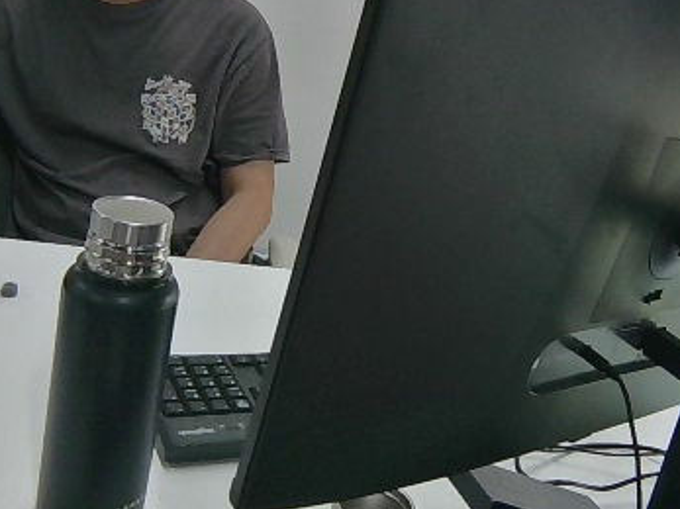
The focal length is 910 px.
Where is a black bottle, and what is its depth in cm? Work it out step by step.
Location: (118, 292)
Edge pixels: (54, 363), (161, 376)
Apparent span = sqrt((161 - 54)^2 + (376 - 363)^2) = 108 px
Real span ≈ 6.5 cm
Distance = focal length * real span / apparent span = 910 * 6.5 / 108 = 54.8 cm
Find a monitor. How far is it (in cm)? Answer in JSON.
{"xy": [573, 85], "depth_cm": 43.8}
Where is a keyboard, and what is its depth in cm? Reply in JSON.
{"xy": [210, 390], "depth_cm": 76.7}
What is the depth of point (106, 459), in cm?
57.5
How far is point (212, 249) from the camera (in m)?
1.30
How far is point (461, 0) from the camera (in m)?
0.38
